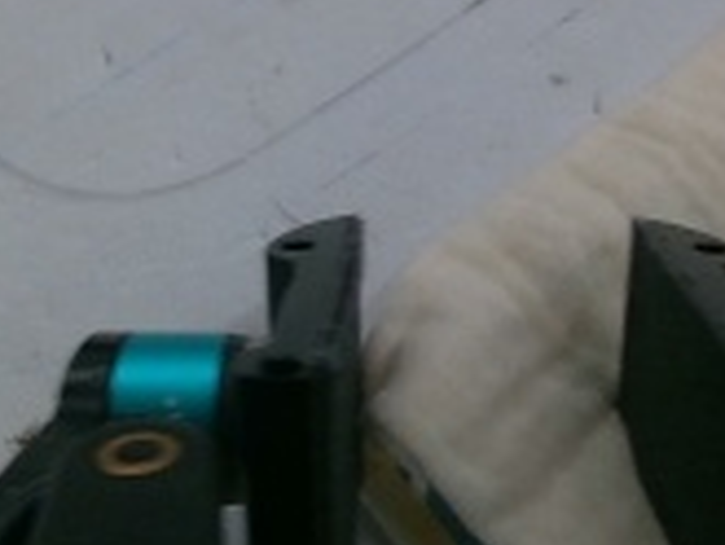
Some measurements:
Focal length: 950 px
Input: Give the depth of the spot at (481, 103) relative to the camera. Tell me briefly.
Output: In camera coordinates, the spot at (481, 103) has a depth of 5.3 inches.
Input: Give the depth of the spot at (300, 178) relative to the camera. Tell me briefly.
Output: In camera coordinates, the spot at (300, 178) has a depth of 5.1 inches.
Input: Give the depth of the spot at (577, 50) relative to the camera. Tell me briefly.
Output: In camera coordinates, the spot at (577, 50) has a depth of 5.4 inches.
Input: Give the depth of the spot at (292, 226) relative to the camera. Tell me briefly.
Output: In camera coordinates, the spot at (292, 226) has a depth of 4.9 inches.
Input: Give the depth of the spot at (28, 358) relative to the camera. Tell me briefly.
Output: In camera coordinates, the spot at (28, 358) has a depth of 4.6 inches.
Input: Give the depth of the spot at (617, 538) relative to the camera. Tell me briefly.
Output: In camera coordinates, the spot at (617, 538) has a depth of 3.4 inches.
